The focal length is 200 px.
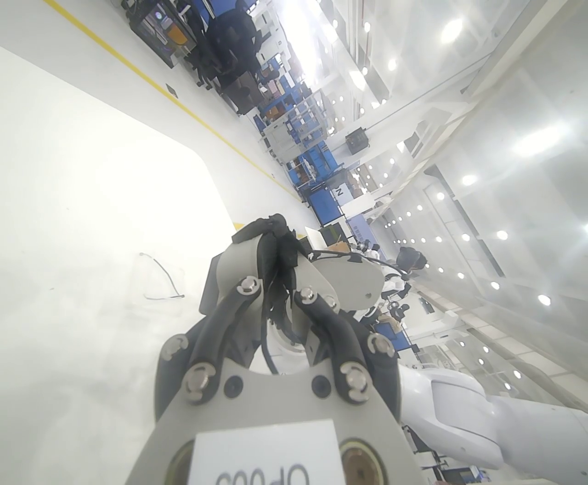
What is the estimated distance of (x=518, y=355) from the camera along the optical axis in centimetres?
452.9

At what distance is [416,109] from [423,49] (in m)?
1.08

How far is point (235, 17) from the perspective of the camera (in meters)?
2.80

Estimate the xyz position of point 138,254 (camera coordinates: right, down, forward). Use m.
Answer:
(-0.232, 0.022, 0.331)

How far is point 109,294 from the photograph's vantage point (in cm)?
26.9

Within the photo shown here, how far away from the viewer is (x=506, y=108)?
3.64m

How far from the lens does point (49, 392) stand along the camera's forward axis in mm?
191

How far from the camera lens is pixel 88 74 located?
4.313 feet

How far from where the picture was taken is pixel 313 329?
3.31 inches

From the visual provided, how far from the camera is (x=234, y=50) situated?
120.00 inches

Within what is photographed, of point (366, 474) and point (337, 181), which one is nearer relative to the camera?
point (366, 474)

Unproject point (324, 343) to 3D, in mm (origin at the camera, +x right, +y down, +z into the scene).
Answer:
(16, 39, 78)

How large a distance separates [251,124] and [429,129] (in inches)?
164.24

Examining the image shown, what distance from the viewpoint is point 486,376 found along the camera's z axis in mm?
5283

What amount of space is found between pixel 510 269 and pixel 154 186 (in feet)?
21.32

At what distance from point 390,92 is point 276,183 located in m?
3.95

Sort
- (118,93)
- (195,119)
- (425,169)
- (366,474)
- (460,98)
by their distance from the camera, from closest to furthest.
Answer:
1. (366,474)
2. (118,93)
3. (195,119)
4. (460,98)
5. (425,169)

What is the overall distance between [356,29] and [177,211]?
7099 mm

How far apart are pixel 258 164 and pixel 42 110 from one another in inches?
153.73

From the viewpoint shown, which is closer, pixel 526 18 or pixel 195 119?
pixel 195 119

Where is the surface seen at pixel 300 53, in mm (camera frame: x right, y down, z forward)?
(442, -4614, 5046)

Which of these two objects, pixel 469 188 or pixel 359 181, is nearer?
pixel 469 188

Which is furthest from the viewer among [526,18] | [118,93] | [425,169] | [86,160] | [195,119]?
[425,169]
